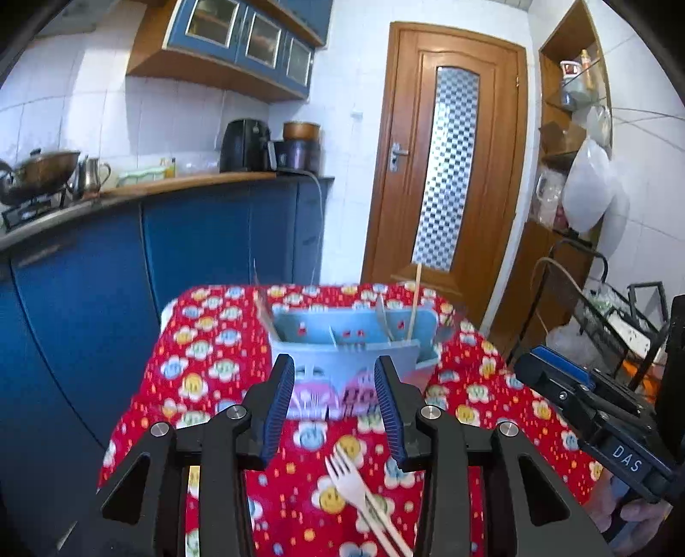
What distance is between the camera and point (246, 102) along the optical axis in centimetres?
125.0

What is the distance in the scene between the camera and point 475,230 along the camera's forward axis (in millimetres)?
1380

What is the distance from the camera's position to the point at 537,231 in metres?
0.990

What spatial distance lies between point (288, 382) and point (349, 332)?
0.196 m

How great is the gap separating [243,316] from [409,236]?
1311mm

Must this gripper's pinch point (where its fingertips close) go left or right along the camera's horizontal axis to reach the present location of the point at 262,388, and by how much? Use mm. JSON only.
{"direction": "left", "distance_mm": 28}

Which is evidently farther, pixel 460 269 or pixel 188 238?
pixel 460 269

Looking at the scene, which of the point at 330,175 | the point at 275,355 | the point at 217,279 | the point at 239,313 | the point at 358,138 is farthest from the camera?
the point at 330,175

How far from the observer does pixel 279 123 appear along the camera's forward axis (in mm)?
1495

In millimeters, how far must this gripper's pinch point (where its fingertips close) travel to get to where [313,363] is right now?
113

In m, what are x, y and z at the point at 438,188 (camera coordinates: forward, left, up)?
(1.369, -0.590, 0.607)

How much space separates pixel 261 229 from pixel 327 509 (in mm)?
1029

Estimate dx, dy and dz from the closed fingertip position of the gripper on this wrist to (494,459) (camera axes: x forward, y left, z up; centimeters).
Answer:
(-7.5, -4.6, -1.4)

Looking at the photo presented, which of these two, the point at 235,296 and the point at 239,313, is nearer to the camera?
the point at 239,313

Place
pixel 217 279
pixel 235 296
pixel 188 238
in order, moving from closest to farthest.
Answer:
1. pixel 235 296
2. pixel 188 238
3. pixel 217 279

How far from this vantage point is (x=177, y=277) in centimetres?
69.3

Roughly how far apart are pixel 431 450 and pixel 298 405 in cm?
22.1

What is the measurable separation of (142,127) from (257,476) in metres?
1.284

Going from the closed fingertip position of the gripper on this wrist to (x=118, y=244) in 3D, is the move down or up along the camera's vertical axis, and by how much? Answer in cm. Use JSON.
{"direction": "up", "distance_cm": 15.4}

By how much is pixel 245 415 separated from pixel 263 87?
1588mm

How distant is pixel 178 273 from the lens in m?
0.690

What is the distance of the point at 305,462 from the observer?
223 mm

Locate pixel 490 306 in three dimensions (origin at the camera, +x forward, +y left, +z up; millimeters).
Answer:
(1500, -990, -86)

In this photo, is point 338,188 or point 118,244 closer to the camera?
point 118,244

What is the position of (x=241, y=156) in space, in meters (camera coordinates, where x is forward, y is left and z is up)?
(1.056, 0.444, 0.639)

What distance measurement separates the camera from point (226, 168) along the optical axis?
1109 millimetres

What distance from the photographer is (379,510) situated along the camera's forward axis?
0.581 feet
